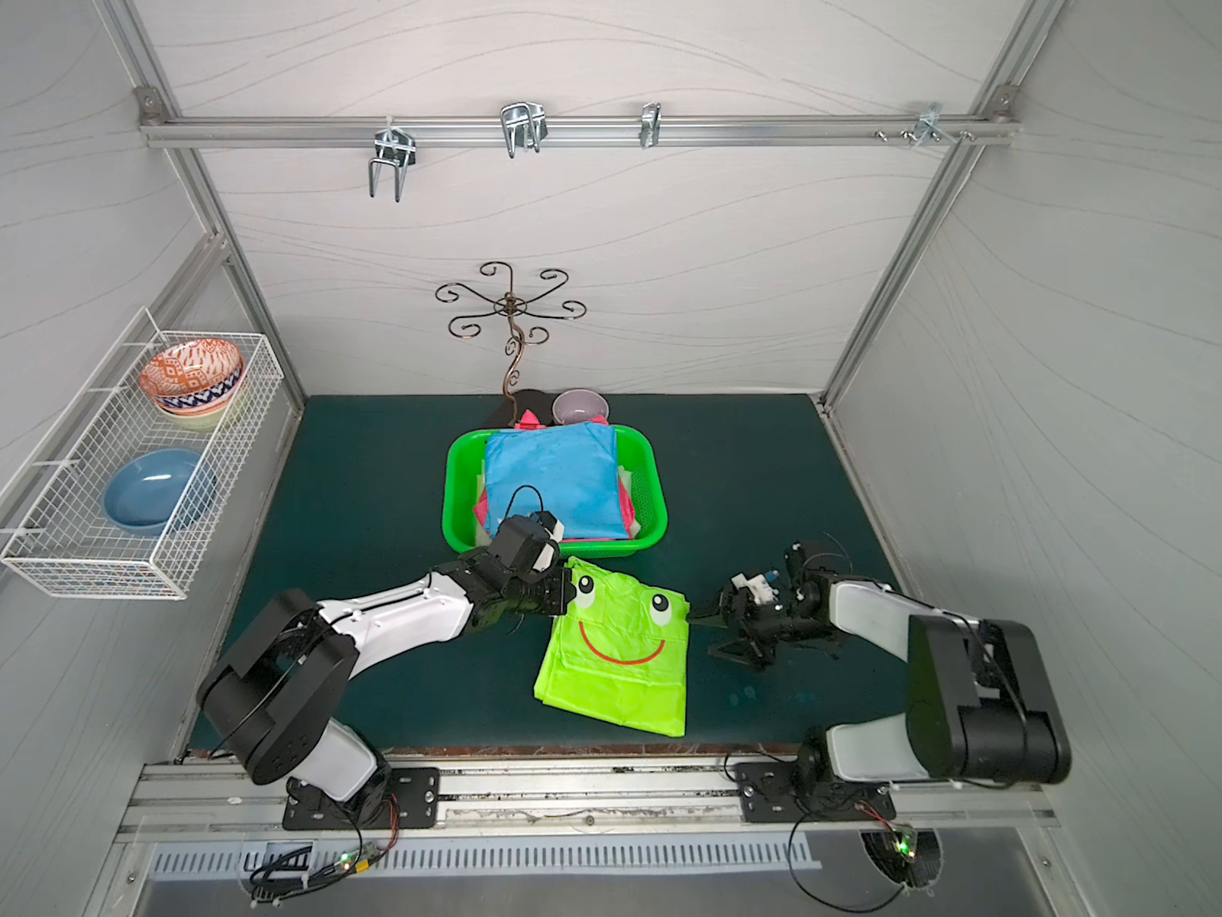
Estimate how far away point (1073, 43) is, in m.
0.711
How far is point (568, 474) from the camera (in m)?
0.998
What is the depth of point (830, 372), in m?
1.224
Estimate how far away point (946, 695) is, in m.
0.452
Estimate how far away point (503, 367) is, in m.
1.029
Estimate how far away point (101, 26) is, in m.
0.713
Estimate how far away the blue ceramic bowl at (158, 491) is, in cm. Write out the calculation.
Edge pixels: (102, 491), (214, 491)
Real span ≈ 13.5 cm
Apparent span = 214 - 102 = 112 px
Focal length ≈ 560 px
Depth = focal length * real span / apparent span = 560 * 13.5 / 112 = 67.5 cm
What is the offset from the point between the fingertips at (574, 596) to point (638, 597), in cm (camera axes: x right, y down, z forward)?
10.6, 1.1, 3.4
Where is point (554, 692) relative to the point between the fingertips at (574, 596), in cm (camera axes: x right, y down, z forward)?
-3.2, 12.4, -6.0
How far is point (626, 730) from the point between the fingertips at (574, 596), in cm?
20.2
